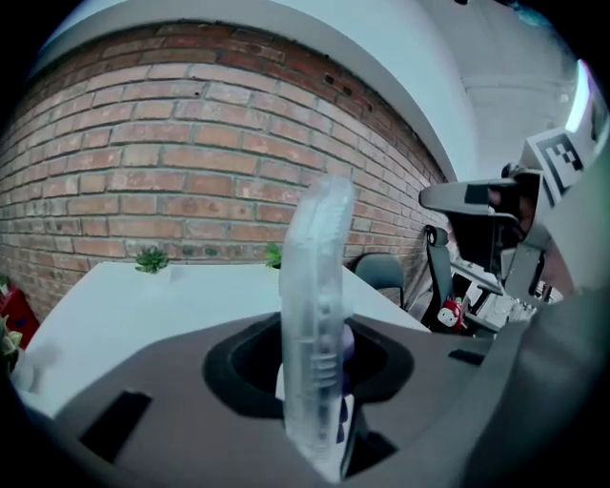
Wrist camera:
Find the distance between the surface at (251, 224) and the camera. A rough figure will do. ~37 cm.
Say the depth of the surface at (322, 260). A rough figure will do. ~6 cm.
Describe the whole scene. A translucent, pale gripper finger stands in the middle of a fisheye view, in front of a white table with small green plants on it. A reddish brick wall fills the background, and chairs and other items are visible on the right. Dark and grey parts of the device fill the bottom of the view.
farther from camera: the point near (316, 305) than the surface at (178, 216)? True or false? False.
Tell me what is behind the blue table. The table is white, not blue, and a brick wall is behind it.
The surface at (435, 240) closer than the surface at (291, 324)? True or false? False.
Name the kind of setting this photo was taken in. An indoor room with a brick wall
